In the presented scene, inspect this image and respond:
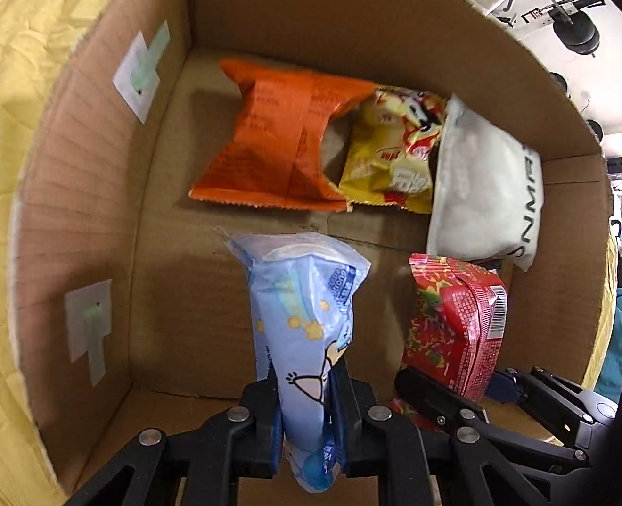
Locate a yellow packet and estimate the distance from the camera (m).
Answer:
[391,150], 0.156 m

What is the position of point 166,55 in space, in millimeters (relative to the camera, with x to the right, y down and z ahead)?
(-76, -109, 114)

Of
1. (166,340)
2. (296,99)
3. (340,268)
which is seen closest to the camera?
(340,268)

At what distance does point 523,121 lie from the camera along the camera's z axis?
0.534ft

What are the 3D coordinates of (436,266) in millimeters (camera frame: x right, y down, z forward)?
(65, 6, 140)

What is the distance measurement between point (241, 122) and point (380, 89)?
0.281 ft

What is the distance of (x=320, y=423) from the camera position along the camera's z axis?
3.16 inches

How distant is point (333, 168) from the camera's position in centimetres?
17.9

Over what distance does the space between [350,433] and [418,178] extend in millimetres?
143

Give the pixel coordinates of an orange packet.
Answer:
(274, 150)

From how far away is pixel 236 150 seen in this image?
123 mm

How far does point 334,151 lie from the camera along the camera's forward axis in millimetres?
179

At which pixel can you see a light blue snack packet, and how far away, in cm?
(302, 319), 8.5 cm

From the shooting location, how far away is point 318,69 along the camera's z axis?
0.172 metres

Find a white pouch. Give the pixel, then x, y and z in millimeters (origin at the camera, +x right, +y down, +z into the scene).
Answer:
(486, 197), at (108, -37, 155)

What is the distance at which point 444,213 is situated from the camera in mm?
169

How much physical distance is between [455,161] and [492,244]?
57 millimetres

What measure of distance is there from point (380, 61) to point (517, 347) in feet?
0.870

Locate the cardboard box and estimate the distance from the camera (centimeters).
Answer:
(81, 207), 8.4 centimeters

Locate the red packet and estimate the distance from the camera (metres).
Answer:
(453, 330), 0.127 metres

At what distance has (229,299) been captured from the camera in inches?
6.47

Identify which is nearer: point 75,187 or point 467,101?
point 75,187

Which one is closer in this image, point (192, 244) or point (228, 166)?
point (228, 166)
